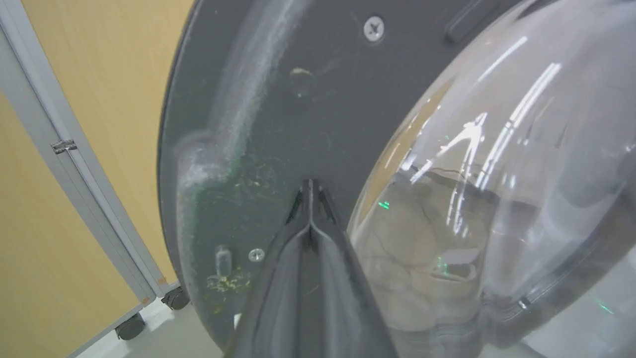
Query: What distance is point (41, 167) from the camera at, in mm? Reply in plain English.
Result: Along the camera's viewing axis, point (41, 167) is 406 mm out.
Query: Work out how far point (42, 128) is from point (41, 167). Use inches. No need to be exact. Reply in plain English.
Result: The 3D distance between point (42, 128) and point (41, 167) comes to 3 in.
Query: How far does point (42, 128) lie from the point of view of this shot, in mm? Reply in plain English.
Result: Point (42, 128) sits 400 mm from the camera.
